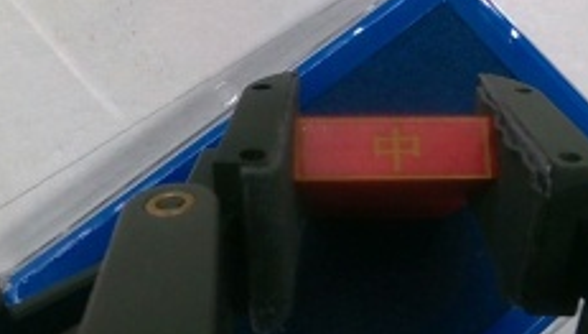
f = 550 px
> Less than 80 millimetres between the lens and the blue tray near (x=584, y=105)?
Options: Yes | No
No
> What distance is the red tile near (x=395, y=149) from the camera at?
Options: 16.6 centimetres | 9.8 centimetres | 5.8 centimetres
9.8 centimetres
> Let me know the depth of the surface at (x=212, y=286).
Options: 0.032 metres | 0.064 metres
0.064 metres
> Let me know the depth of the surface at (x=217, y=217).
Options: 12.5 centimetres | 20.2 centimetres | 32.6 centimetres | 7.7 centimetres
7.7 centimetres
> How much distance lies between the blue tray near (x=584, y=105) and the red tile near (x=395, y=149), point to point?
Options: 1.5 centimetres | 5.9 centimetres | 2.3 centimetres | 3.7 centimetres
5.9 centimetres
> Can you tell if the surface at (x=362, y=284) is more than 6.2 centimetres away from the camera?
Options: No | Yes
Yes
